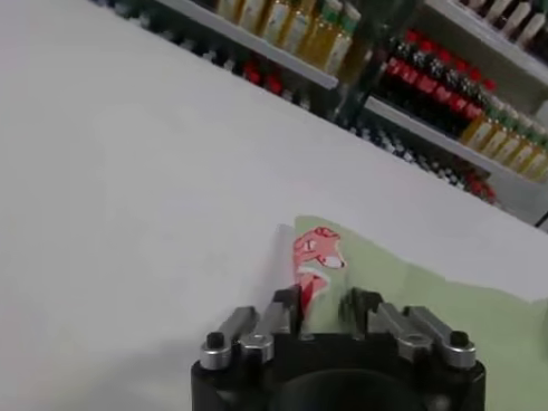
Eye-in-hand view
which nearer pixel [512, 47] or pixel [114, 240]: Pixel [114, 240]
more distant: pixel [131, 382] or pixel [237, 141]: Pixel [237, 141]
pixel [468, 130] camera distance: 1.318 m
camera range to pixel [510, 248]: 0.500 m
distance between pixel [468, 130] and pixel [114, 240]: 1.407 m
